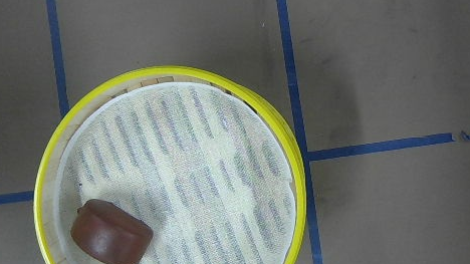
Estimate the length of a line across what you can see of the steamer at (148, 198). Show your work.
Physical span ≈ 21.8 cm
Edges: (38, 176), (304, 231)
Span in the image = sqrt((304 - 38)^2 + (231 - 176)^2) = 272 px
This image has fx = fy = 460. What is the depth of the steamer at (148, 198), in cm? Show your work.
Distance from the camera = focal length * physical span / span in the image = 460 * 21.8 / 272 = 36.9 cm
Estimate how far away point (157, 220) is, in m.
0.402
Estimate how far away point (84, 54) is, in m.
0.492
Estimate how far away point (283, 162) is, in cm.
39.5
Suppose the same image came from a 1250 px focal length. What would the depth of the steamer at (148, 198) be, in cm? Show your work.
Distance from the camera = focal length * physical span / span in the image = 1250 * 21.8 / 272 = 100.2 cm
